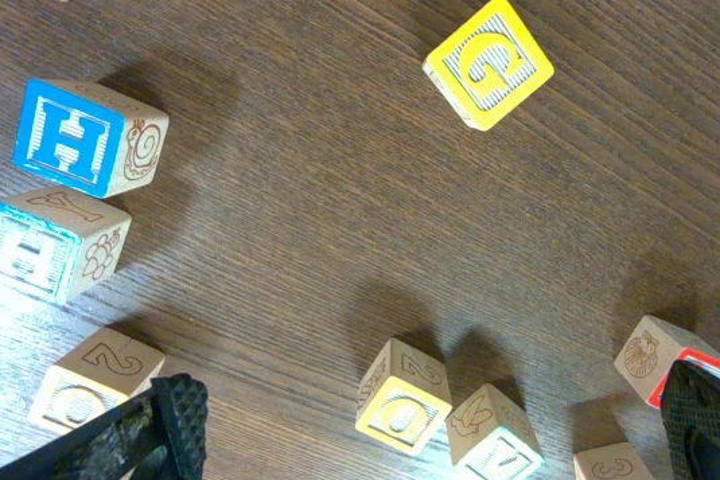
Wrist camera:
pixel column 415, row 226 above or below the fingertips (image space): above
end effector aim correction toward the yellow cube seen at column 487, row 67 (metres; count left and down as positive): (-0.02, -0.06)
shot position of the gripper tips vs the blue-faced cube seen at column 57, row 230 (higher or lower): lower
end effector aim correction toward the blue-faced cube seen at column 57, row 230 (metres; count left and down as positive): (+0.12, -0.01)
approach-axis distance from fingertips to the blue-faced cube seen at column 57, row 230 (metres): 0.06
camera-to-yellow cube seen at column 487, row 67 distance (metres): 0.14
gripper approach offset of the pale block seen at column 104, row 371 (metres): 0.06
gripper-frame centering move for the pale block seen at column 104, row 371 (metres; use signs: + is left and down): (+0.13, +0.05)
